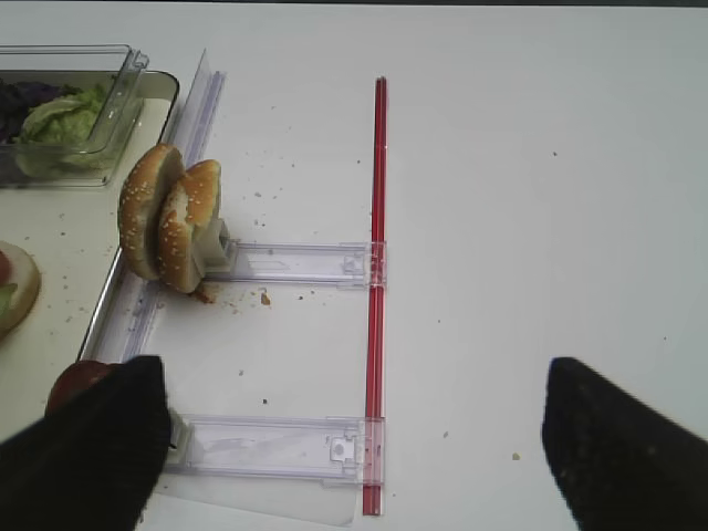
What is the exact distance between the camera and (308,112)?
0.475 metres

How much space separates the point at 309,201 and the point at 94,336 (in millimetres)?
173

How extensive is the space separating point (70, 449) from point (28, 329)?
327 millimetres

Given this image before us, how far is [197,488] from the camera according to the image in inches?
11.81

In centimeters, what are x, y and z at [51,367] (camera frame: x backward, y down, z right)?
(-33.8, 7.4, -19.0)

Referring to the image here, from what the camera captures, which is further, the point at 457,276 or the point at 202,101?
the point at 202,101

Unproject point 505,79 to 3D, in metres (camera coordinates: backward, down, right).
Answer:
(-0.498, -0.156, 0.136)

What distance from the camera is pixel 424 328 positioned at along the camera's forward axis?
1.156 ft

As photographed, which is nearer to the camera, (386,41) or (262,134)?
(262,134)

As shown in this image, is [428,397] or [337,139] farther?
[337,139]

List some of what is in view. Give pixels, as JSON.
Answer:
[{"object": "clear box", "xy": [112, 121]}]

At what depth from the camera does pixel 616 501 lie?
0.267 feet

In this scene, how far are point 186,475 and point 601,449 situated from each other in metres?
0.272

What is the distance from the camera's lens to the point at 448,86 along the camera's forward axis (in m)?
0.493

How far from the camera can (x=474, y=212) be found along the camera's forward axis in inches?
16.03

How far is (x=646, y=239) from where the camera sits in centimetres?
39.3

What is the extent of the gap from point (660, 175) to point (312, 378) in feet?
1.031

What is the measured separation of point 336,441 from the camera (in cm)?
31.3
